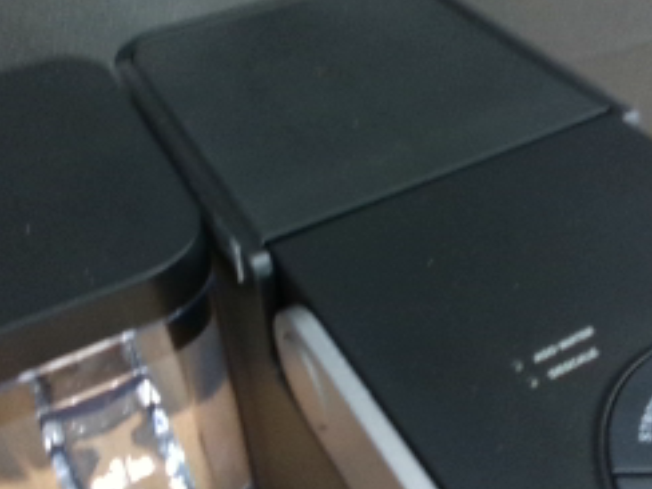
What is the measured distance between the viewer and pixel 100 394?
203mm

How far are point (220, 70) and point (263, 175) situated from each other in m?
0.059

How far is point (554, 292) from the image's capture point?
0.175m

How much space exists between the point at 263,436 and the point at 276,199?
0.075 m

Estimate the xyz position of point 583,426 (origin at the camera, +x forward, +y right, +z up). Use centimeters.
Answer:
(14.9, 4.7, -3.3)

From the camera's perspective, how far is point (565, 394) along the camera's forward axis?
0.154 m

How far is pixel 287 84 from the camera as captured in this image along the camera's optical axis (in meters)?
0.252

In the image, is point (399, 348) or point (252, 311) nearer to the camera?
point (399, 348)

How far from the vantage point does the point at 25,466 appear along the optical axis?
20.9 centimetres

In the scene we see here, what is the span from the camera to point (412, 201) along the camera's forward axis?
0.668 ft

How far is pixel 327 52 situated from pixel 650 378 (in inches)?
6.09

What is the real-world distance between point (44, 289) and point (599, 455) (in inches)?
4.90

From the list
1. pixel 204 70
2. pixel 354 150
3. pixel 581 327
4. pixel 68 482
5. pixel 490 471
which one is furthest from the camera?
pixel 204 70

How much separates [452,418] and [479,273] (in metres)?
0.040

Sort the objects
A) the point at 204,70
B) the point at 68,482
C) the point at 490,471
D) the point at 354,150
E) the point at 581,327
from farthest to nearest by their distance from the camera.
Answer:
the point at 204,70, the point at 354,150, the point at 68,482, the point at 581,327, the point at 490,471

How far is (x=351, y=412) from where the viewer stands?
0.161 metres

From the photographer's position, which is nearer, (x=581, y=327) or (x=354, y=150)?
(x=581, y=327)

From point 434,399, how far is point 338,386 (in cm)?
2.0

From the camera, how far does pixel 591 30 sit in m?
0.476

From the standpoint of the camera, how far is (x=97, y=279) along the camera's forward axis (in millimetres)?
192

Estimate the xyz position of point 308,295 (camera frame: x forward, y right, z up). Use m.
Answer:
(0.182, -0.004, -0.011)

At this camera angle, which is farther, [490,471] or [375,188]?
[375,188]

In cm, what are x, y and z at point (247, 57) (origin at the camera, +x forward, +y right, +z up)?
(26.6, -2.5, 6.1)
